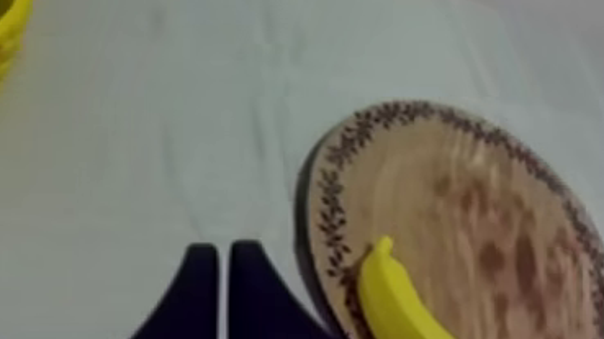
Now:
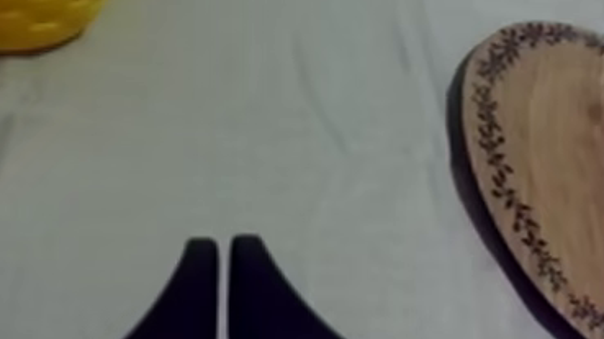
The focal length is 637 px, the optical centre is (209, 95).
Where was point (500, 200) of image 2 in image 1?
[334, 279]
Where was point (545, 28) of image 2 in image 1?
[401, 107]
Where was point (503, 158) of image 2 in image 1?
[341, 238]
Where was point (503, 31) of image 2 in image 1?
[358, 115]
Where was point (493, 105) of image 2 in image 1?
[338, 189]
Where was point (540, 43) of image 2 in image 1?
[394, 123]
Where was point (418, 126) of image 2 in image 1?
[267, 212]
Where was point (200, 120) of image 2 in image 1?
[76, 213]
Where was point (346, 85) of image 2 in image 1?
[205, 175]
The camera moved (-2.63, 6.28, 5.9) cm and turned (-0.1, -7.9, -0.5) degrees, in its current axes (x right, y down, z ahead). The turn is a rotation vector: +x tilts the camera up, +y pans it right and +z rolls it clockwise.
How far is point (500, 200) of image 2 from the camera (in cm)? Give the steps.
Match in image 1: (334, 279)
Lens distortion: too large to triangulate
Estimated depth ≈ 32.9 cm
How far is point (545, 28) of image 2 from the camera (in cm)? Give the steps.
Match in image 1: (401, 107)
Lens distortion: too large to triangulate
Estimated depth ≈ 44.5 cm
